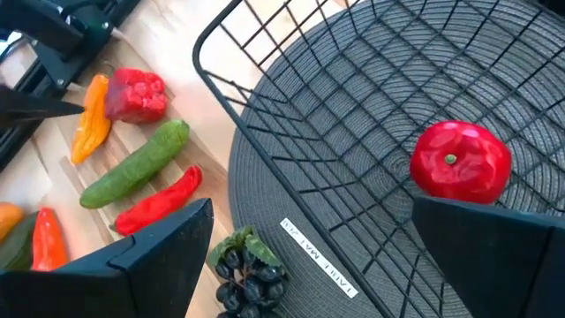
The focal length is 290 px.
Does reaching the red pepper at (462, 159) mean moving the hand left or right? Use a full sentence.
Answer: Relative to my fingers, the red pepper at (462, 159) is on my right.
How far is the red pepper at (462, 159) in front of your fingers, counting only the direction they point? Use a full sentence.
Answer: For the fingertips to be even with the red pepper at (462, 159), the arm must advance 9.4 cm.
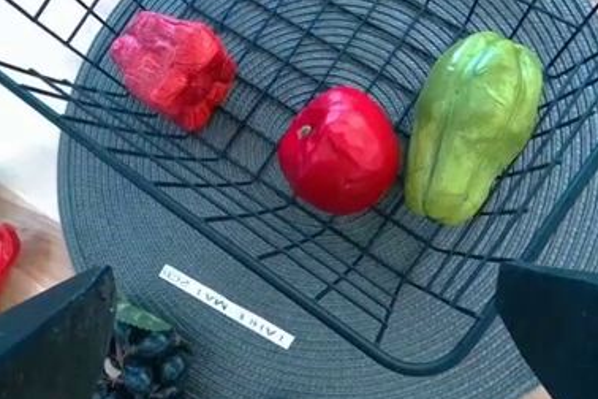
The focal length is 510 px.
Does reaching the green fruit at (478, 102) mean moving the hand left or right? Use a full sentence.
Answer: Relative to my fingers, the green fruit at (478, 102) is on my right.
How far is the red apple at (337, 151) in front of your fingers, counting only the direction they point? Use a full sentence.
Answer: For the fingertips to be even with the red apple at (337, 151), the arm must advance 16.3 cm.
